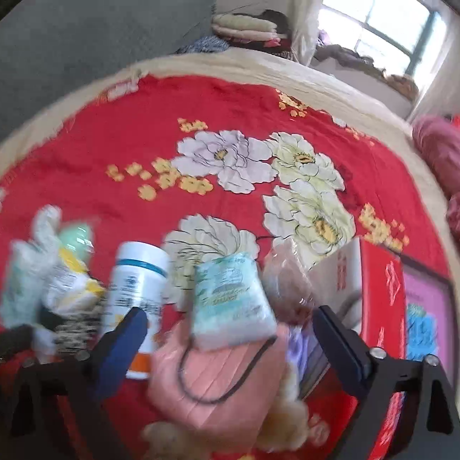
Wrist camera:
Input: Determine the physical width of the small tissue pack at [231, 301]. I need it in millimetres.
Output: 52 millimetres
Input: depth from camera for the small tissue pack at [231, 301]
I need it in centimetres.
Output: 14.2 centimetres
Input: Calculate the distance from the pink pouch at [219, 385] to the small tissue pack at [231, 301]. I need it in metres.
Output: 0.058 metres
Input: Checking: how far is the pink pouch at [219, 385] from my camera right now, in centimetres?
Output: 11.6 centimetres
